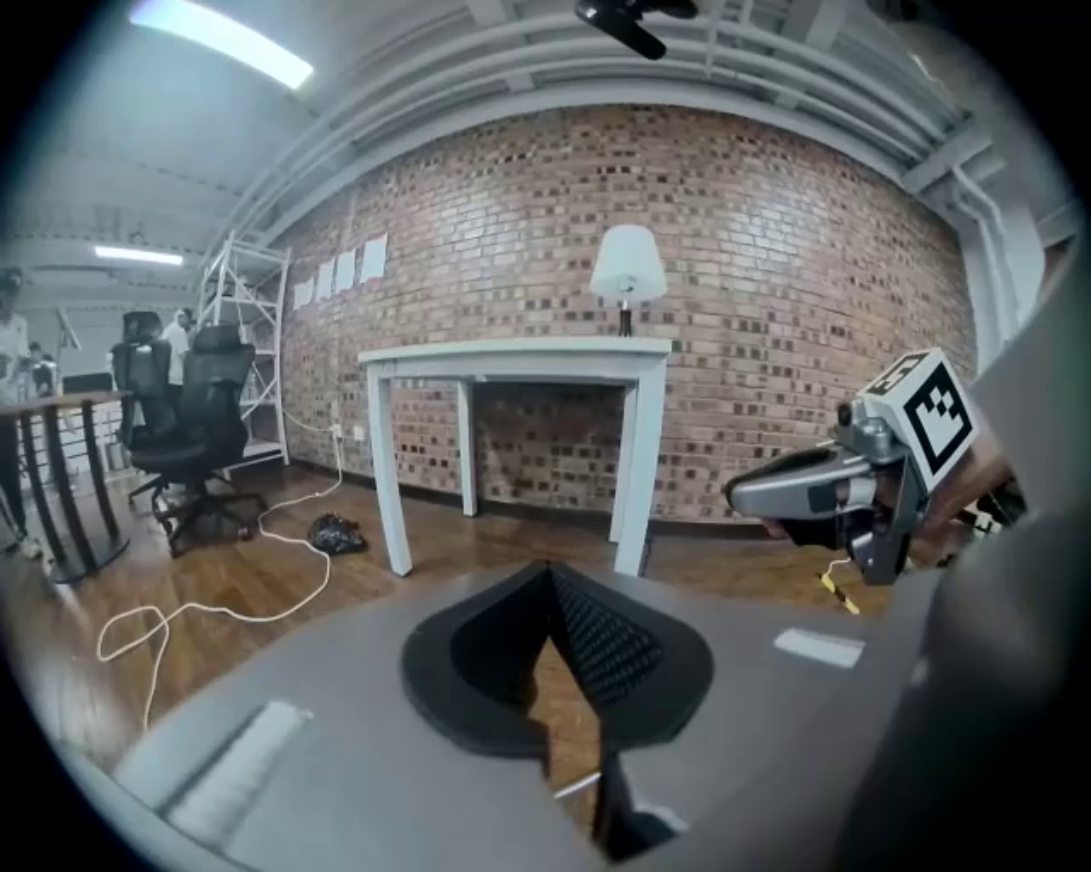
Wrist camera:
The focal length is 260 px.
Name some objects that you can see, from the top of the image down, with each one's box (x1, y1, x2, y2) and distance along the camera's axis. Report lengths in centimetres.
white table lamp: [592, 225, 667, 336]; 55.4 cm
white paper sheet: [360, 233, 387, 283]; 123.4 cm
white paper sheet: [334, 249, 356, 291]; 130.2 cm
white paper sheet: [315, 259, 334, 300]; 134.9 cm
black plastic bag: [307, 513, 368, 555]; 82.5 cm

